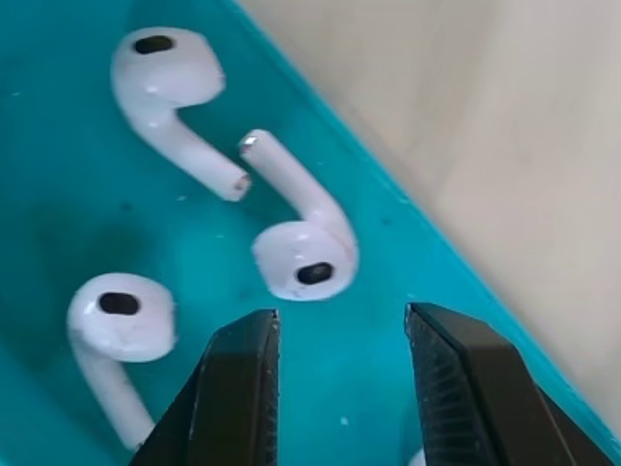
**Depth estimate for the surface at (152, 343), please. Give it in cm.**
11.5

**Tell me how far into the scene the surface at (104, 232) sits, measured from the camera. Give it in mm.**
126

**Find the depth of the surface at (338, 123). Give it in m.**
0.137

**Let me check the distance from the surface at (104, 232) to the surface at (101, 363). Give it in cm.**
2.6

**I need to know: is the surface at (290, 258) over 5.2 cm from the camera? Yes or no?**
yes

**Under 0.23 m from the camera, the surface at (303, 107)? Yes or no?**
yes

